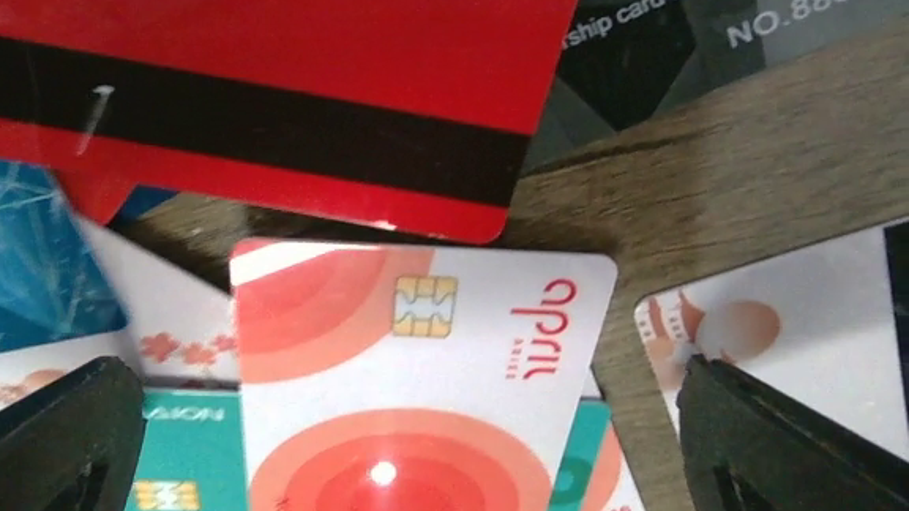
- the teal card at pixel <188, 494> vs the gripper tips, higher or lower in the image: Lower.
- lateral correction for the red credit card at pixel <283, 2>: Left.
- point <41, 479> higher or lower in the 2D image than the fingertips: Lower.
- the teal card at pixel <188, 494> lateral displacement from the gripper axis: Left 40 millimeters.
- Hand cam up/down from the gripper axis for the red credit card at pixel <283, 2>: Up.
